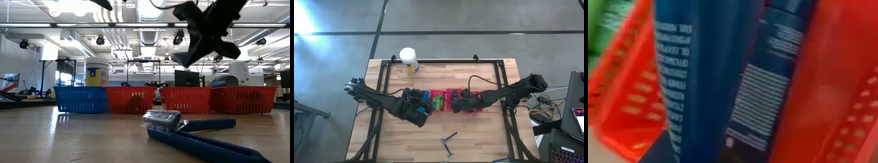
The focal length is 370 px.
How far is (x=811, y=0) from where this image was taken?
0.667ft

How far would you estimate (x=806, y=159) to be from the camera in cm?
21.1

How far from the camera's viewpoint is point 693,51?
7.2 centimetres

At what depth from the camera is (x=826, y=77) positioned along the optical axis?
21.7cm

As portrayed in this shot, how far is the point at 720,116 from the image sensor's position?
3.00 inches

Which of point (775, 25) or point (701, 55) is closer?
point (701, 55)

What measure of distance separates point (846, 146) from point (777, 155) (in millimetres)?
46

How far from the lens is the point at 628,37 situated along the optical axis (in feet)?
0.601

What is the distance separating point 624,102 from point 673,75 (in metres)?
0.120

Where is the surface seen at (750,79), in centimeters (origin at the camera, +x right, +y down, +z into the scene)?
(0.8, -0.1, 20.8)

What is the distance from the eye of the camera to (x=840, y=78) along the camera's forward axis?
215 millimetres

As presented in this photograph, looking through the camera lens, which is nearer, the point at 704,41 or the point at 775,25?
the point at 704,41

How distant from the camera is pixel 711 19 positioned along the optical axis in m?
0.071

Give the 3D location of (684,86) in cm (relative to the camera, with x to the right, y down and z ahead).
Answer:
(-1.0, 0.1, 7.3)

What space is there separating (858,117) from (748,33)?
127mm

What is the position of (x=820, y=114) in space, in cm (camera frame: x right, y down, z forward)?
(4.6, 1.8, 21.4)

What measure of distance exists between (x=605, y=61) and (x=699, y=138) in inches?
4.81

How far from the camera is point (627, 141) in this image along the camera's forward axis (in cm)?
18.1

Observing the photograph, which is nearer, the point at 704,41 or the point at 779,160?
the point at 704,41

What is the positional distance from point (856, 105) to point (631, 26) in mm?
121

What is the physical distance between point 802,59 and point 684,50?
0.156 metres
